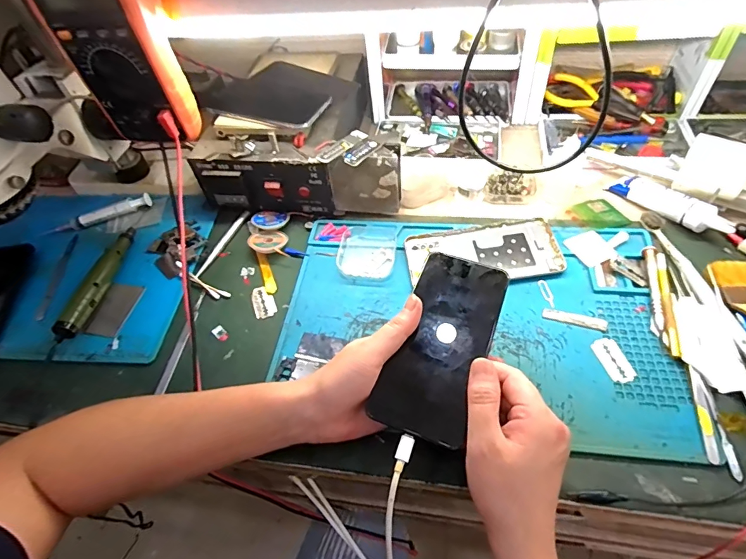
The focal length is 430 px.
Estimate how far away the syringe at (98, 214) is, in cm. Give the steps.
Edge pixels: (44, 234), (151, 198)
Physical size across the line of sight: about 14.6 cm
Apparent size = sqrt((151 - 44)^2 + (234 - 198)^2) = 113 px
Distance from the camera = focal length * physical size / apparent size = 430 * 14.6 / 113 = 55.6 cm
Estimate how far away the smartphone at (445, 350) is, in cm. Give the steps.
Edge pixels: (461, 258), (411, 436)
Physical size across the line of sight: about 14.9 cm
Apparent size = sqrt((461 - 411)^2 + (436 - 258)^2) = 185 px
Distance from the camera = focal length * physical size / apparent size = 430 * 14.9 / 185 = 34.6 cm
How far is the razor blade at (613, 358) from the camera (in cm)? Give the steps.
Edge pixels: (598, 339), (628, 382)
Physical size across the line of sight: about 4.8 cm
Apparent size = sqrt((628 - 598)^2 + (382 - 339)^2) = 52 px
Distance from the camera = focal length * physical size / apparent size = 430 * 4.8 / 52 = 39.7 cm
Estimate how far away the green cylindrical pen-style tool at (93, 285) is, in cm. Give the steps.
Edge pixels: (131, 228), (59, 342)
Physical size across the line of sight: about 15.1 cm
Apparent size = sqrt((131 - 59)^2 + (342 - 228)^2) = 135 px
Distance from the camera = focal length * physical size / apparent size = 430 * 15.1 / 135 = 48.1 cm
